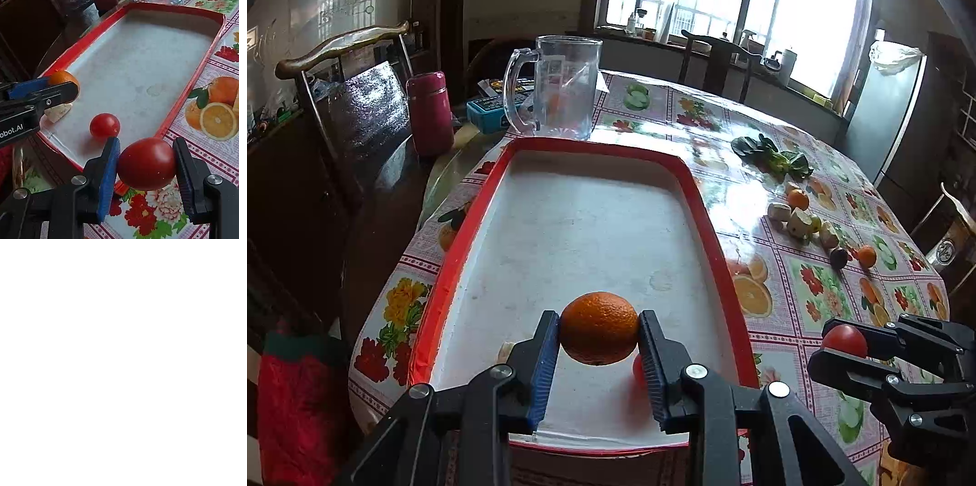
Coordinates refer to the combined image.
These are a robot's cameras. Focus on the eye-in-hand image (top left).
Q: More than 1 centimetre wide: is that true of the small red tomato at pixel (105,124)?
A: yep
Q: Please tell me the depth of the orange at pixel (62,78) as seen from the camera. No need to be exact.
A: ~20 centimetres
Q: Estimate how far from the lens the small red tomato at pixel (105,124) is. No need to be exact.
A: ~20 centimetres
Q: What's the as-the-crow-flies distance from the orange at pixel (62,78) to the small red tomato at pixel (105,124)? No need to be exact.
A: ~7 centimetres
